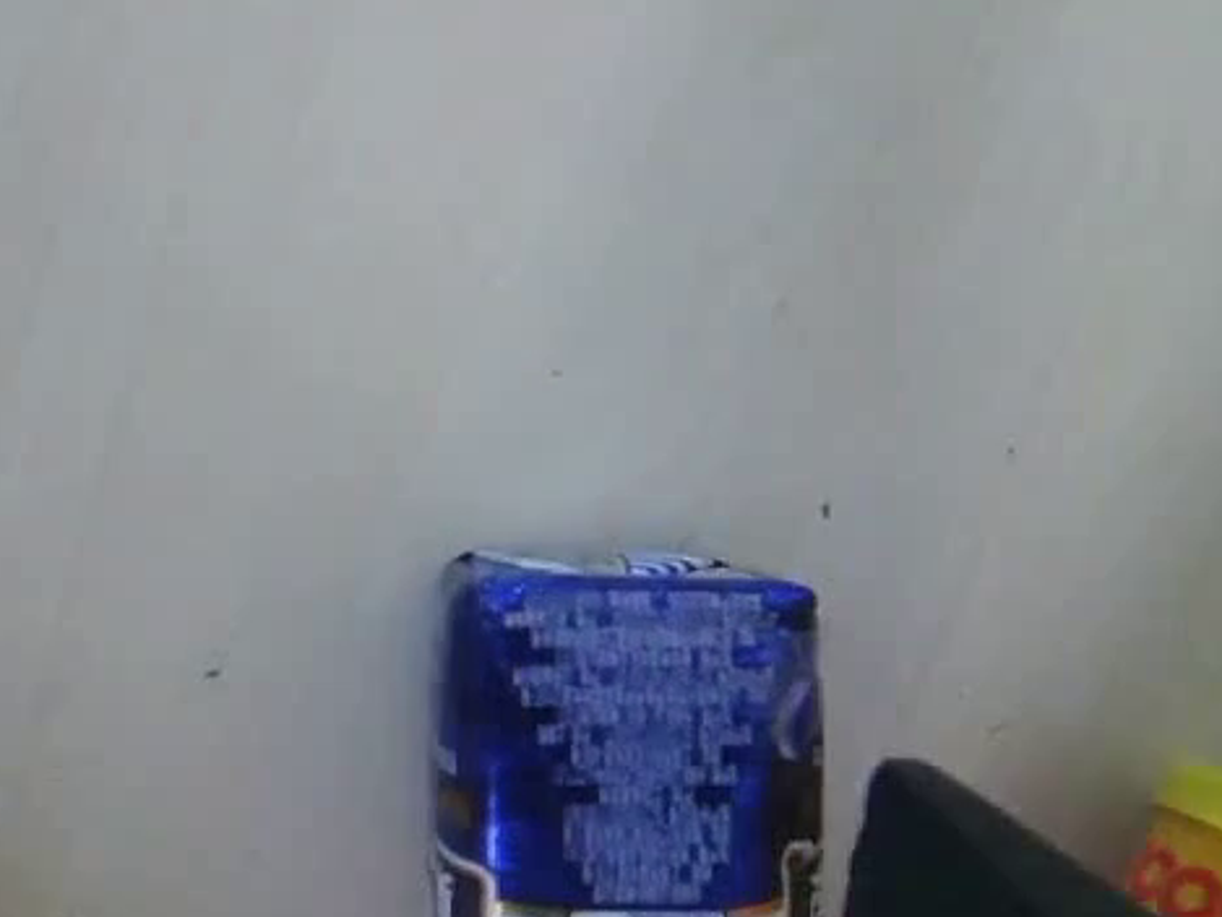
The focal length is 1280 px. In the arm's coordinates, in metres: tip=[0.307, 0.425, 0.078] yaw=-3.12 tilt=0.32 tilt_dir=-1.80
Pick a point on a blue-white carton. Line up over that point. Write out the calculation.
Blue-white carton: at (634, 842)
Going straight down, the gripper lands at: (381, 696)
Gap right in the picture ≈ 0.024 m
Gap up in the picture ≈ -0.006 m
Picture right, in the arm's axes = (cos(yaw), sin(yaw)) = (cos(-3.12), sin(-3.12)) = (-1.000, -0.022)
Picture up, in the arm's axes = (-sin(yaw), cos(yaw)) = (0.022, -1.000)
Move = gap right * picture right + gap up * picture up = 0.024 * (-1.000, -0.022) + (-0.006) * (0.022, -1.000) = (-0.024, 0.005) m
Target = tip + move = (0.307, 0.425) + (-0.024, 0.005) = (0.283, 0.430) m
Length of the move = sqrt((-0.024)^2 + 0.005^2) = 0.025 m
Lined up before moving (within 0.02 m)? 0.025 >= 0.02, so no
